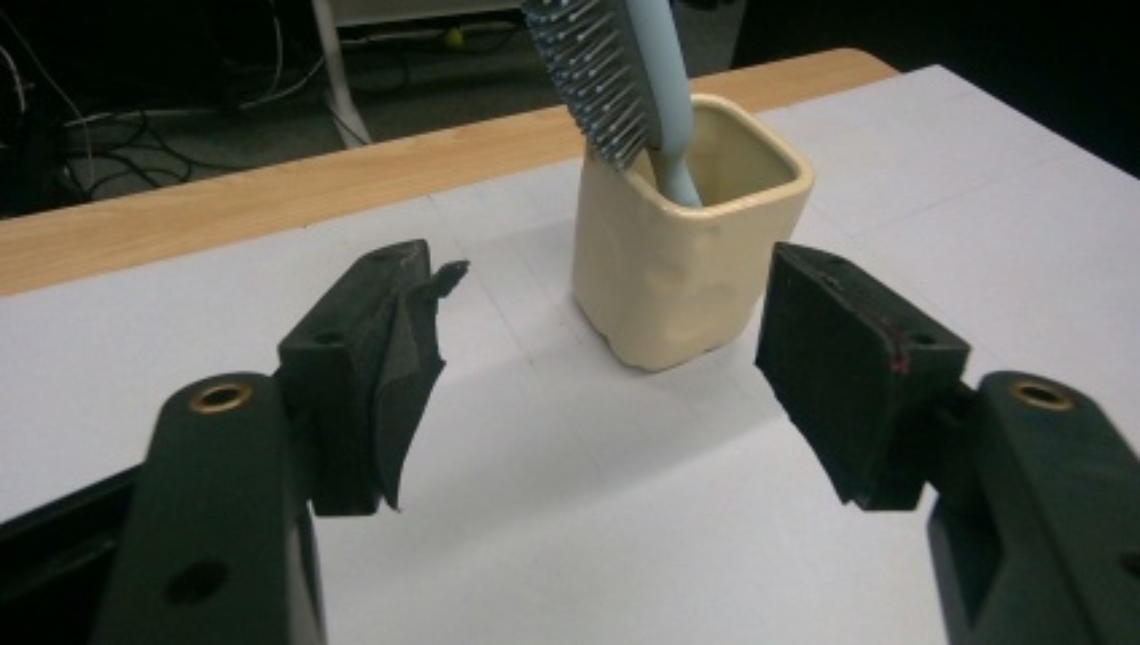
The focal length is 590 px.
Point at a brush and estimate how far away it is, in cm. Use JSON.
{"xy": [606, 47], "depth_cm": 19.7}
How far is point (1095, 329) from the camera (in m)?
0.356
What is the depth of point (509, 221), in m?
0.375
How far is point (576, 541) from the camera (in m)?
0.246
